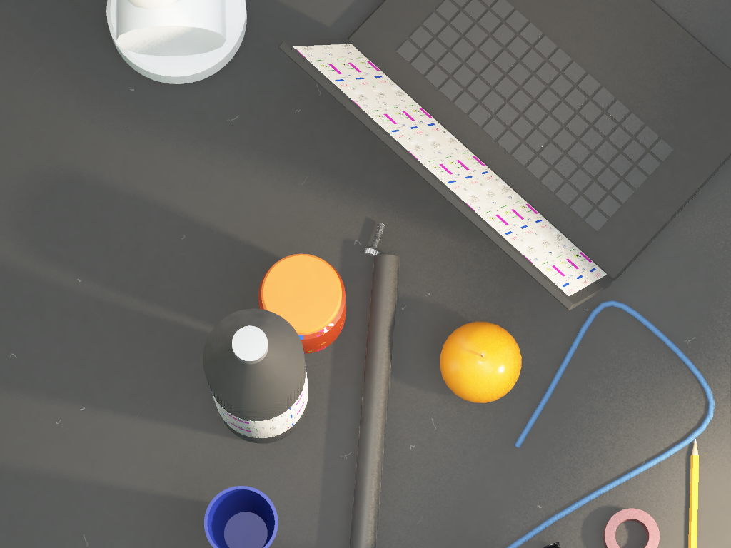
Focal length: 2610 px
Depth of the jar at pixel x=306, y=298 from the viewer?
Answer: The depth is 2.4 metres.
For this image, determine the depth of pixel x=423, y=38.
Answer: 2.5 metres.
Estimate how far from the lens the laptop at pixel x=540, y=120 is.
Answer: Around 2.5 metres.
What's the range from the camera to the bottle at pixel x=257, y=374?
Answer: Approximately 2.2 metres.
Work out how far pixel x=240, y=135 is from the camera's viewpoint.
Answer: 2.5 metres or so.
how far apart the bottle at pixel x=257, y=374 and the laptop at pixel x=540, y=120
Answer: It's about 0.5 metres.
